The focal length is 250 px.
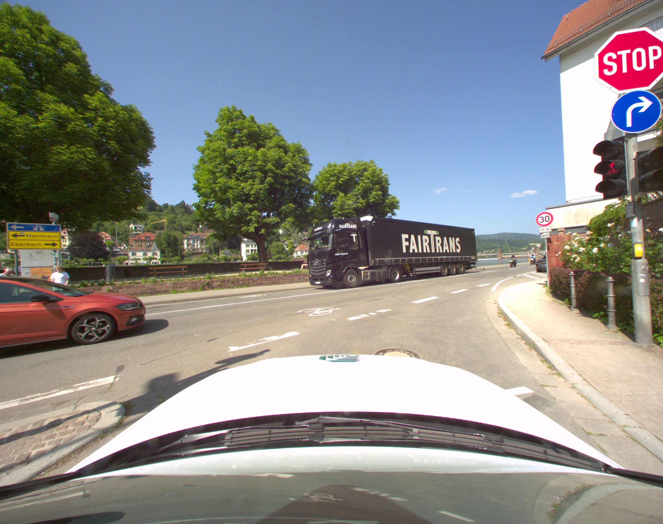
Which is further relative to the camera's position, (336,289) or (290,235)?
(290,235)

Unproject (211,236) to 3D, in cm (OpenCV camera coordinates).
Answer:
(-1287, -247, 2564)

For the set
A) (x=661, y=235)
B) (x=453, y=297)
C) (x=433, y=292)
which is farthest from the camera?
(x=433, y=292)

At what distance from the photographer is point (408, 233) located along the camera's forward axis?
54.9 ft

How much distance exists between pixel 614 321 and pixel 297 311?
22.3 ft

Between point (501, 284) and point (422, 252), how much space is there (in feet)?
18.5

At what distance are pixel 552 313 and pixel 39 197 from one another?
69.5ft

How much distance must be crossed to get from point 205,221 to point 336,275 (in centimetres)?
1831

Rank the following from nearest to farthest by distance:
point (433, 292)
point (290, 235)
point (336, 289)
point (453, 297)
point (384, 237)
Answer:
point (453, 297)
point (433, 292)
point (336, 289)
point (384, 237)
point (290, 235)

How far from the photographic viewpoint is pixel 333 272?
13315 millimetres

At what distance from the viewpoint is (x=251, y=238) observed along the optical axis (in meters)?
24.3

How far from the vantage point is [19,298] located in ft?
14.7

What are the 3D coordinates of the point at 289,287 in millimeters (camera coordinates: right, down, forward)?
(-2798, 1626, 15019)

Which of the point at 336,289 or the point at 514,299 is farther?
the point at 336,289

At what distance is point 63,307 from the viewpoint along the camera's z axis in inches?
191

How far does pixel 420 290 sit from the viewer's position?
10995mm

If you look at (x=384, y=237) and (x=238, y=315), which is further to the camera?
(x=384, y=237)

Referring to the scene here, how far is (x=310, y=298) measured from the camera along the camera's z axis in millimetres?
9729

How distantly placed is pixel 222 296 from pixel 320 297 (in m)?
5.62

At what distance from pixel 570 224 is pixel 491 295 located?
448cm

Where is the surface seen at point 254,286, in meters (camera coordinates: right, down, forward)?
(-5.34, 1.70, 16.34)

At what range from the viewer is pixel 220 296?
12470 millimetres

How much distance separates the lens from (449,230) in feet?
65.7
